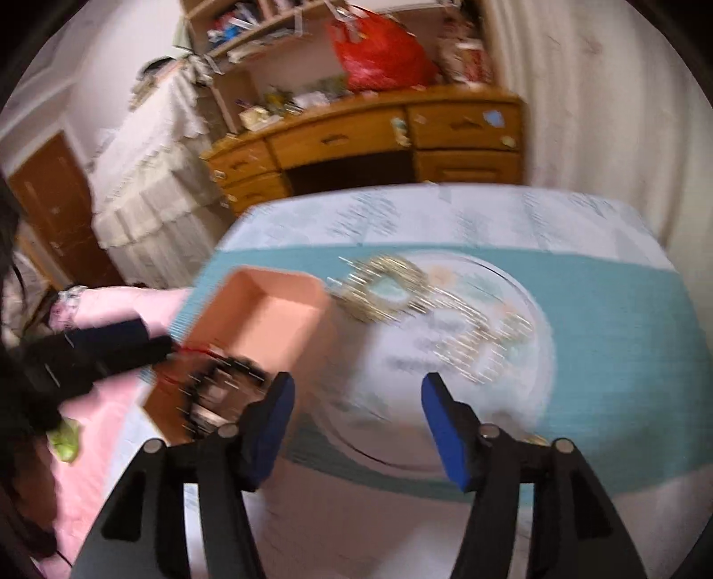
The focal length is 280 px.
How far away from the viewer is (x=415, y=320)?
0.22 m

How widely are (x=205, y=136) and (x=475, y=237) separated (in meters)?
1.29

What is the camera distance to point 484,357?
0.18m

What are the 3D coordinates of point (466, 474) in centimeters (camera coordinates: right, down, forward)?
(3.1, 4.8, 6.3)

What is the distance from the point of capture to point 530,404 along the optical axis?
5.94 inches

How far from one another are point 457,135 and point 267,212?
604mm

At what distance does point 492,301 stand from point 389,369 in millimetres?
105

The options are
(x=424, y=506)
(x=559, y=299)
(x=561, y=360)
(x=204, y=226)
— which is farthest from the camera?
(x=204, y=226)

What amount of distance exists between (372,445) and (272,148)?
3.242ft

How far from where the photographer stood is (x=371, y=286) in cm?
25.6

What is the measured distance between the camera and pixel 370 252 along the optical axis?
289mm

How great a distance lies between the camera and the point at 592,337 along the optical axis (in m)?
0.16

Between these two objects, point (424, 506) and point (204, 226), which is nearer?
point (424, 506)

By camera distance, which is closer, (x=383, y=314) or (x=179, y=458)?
(x=179, y=458)

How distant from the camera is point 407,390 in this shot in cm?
18.5

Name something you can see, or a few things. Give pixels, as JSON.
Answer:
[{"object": "teal-and-white tree-patterned tablecloth", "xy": [624, 312]}]

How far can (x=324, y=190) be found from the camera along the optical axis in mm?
1042

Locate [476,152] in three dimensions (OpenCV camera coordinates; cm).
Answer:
(35.6, -46.3, 67.4)
